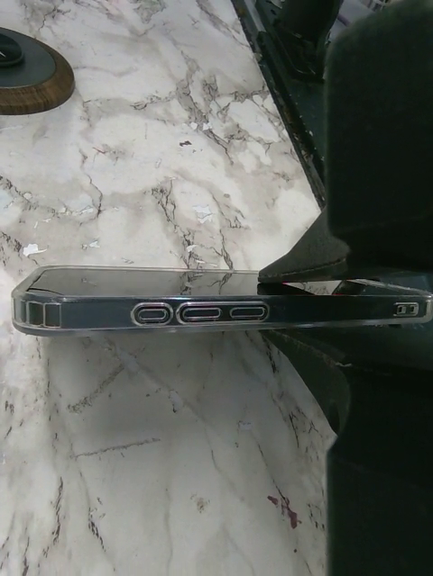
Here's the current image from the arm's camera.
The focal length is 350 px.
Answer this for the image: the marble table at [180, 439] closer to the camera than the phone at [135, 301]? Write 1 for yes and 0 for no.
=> 0
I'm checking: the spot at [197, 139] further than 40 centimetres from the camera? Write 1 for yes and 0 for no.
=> 0
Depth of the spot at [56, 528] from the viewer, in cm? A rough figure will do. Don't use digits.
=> eleven centimetres
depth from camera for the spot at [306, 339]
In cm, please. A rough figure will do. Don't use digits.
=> ten centimetres
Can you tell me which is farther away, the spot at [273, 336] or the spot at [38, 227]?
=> the spot at [38, 227]
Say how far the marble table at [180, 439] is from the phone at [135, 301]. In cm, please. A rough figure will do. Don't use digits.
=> seven centimetres
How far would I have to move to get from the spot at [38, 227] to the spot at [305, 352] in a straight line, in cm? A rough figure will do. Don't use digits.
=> fourteen centimetres
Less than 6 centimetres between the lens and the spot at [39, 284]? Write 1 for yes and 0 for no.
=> 0
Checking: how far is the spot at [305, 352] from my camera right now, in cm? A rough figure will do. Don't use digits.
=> nine centimetres
